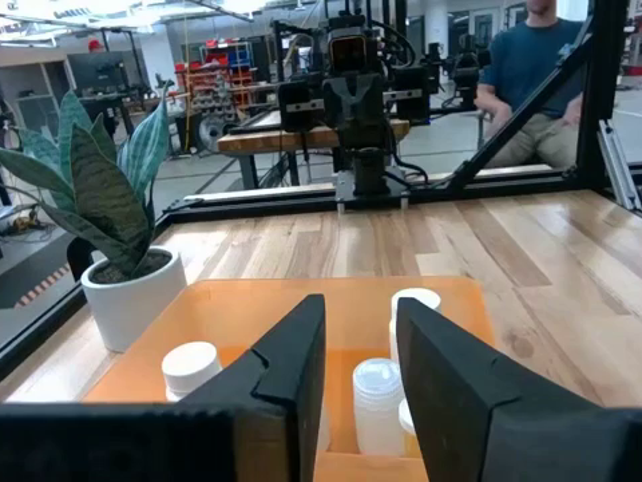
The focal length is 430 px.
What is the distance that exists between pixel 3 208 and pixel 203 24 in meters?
2.541

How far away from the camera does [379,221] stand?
27.69 inches

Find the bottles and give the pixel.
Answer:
[421,296]

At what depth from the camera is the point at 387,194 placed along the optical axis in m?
0.751

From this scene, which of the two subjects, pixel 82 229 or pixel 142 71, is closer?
pixel 82 229

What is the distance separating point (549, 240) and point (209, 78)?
13.940ft

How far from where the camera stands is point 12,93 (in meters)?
4.273

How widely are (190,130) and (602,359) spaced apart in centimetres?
461.5

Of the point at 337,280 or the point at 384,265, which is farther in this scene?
the point at 384,265

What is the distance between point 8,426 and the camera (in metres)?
0.035

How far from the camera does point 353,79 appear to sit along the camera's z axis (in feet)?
1.799

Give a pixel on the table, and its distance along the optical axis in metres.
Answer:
(524, 268), 0.502 metres

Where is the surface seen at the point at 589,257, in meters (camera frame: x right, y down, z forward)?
(0.319, 0.020, 0.507)

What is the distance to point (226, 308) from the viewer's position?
0.396 m

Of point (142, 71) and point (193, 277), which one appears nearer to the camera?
point (193, 277)

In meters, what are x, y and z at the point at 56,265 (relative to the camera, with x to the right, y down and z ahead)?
(-1.911, 0.179, 3.134)

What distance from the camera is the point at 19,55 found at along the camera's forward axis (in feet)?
14.028

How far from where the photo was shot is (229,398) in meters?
0.061

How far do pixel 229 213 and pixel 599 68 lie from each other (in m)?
0.647
